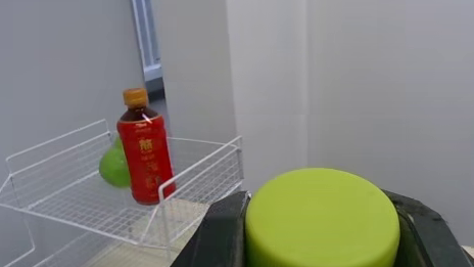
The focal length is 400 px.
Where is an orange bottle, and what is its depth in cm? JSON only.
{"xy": [142, 130], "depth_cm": 48.2}
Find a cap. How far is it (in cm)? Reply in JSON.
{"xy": [321, 225], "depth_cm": 7.8}
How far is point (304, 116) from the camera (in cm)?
109.4
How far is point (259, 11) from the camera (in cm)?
84.5
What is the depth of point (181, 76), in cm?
85.9
